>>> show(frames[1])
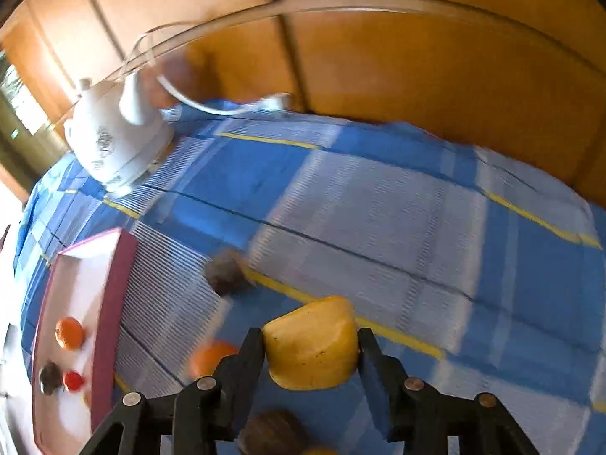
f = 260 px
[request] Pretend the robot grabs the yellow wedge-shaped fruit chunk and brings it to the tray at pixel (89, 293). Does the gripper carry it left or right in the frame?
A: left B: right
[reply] A
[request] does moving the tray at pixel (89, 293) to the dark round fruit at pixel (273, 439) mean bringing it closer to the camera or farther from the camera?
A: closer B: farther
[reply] A
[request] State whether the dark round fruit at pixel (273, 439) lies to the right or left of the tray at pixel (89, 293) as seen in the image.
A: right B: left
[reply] A
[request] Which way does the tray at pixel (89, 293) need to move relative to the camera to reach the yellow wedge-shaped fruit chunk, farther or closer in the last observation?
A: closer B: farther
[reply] A
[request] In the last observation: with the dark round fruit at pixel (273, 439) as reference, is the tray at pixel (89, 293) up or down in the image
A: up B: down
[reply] A
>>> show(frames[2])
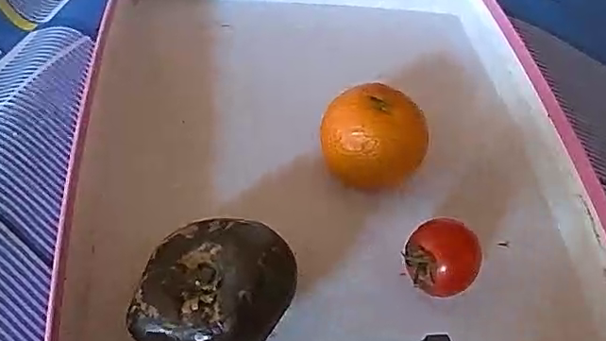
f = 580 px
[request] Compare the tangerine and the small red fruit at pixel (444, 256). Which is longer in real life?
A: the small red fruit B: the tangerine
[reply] B
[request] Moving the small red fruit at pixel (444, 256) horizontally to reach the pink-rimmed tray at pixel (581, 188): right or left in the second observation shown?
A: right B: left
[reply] A
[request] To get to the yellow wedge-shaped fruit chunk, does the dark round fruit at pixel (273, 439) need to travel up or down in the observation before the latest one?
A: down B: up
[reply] B
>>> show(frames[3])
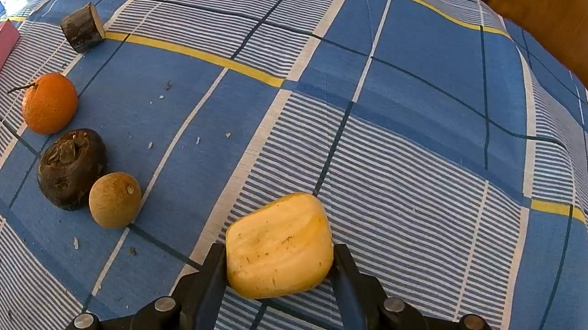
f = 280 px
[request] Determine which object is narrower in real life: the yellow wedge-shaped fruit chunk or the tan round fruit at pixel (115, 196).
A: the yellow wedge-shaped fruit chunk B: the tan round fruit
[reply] B
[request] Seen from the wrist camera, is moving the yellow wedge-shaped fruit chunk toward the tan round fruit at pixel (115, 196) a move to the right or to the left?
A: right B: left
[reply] B
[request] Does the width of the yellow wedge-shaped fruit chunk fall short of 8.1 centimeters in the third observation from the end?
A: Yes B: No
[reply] A
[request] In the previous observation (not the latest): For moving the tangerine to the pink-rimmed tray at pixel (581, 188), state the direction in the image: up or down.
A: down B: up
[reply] A
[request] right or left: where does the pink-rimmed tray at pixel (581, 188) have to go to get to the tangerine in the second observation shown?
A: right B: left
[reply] B
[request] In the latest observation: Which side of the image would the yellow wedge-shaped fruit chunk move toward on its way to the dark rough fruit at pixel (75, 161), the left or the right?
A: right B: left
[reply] B
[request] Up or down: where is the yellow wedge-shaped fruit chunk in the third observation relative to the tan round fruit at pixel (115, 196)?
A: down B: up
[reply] A
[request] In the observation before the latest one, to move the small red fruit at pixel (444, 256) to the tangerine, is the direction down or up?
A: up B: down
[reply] A
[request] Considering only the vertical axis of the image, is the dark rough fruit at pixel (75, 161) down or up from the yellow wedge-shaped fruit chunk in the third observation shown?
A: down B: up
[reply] B
